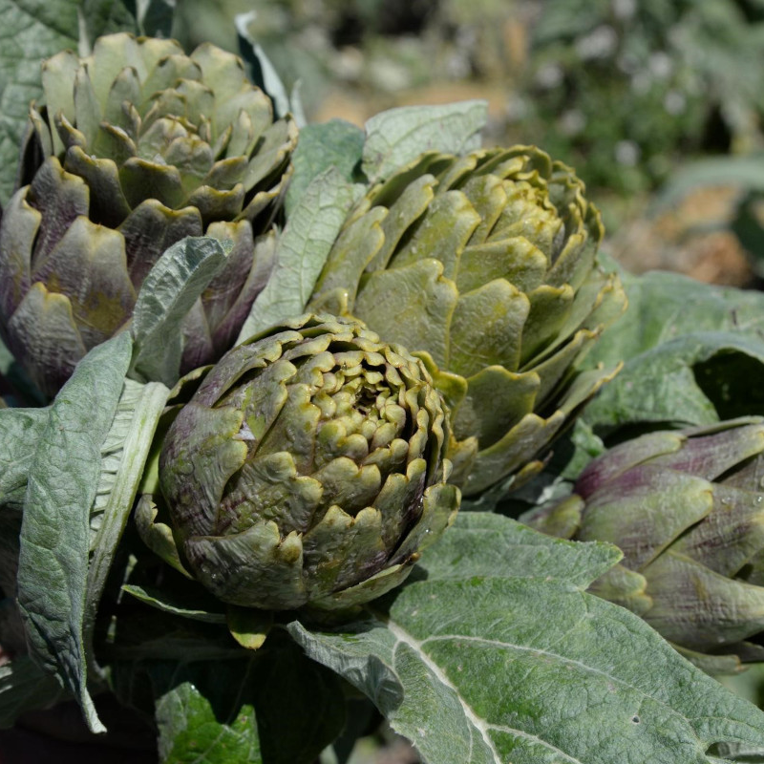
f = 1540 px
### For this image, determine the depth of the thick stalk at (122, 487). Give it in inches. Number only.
15

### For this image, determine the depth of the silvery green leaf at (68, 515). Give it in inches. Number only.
15

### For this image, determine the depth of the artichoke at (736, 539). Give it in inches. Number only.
17

